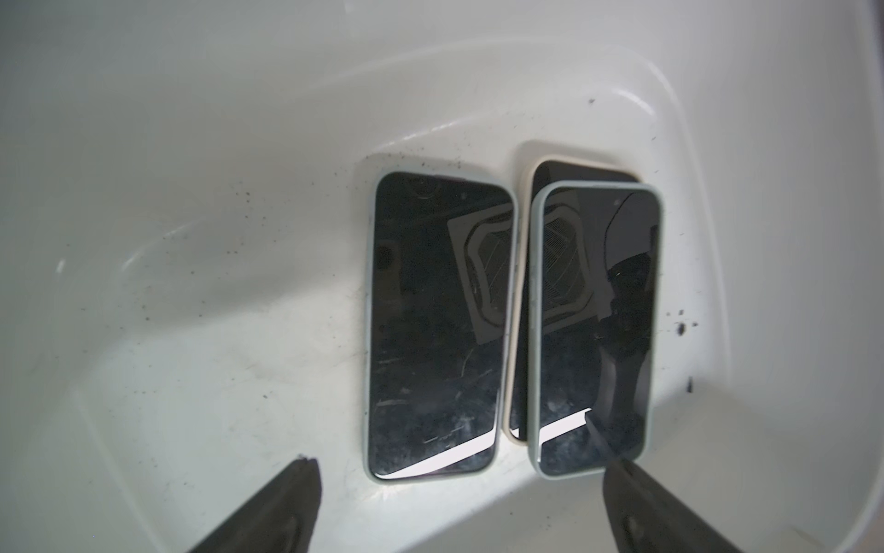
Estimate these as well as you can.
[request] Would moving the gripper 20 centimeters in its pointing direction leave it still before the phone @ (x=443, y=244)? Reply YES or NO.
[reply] NO
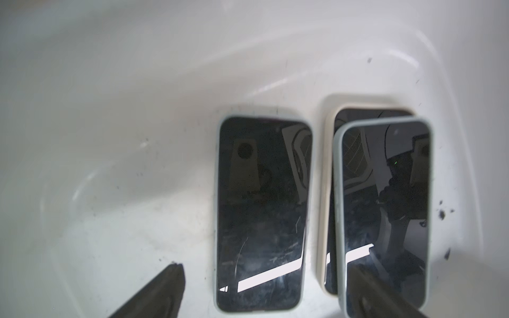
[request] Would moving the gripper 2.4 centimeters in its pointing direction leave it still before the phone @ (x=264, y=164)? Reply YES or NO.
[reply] YES
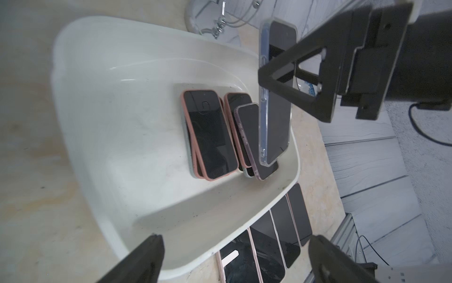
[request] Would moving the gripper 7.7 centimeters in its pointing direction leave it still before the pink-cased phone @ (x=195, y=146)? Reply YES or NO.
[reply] YES
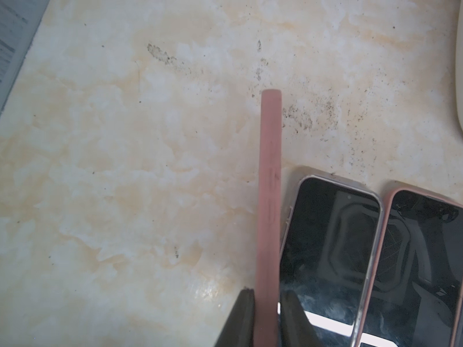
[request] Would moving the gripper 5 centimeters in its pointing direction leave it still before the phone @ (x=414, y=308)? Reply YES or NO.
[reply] NO
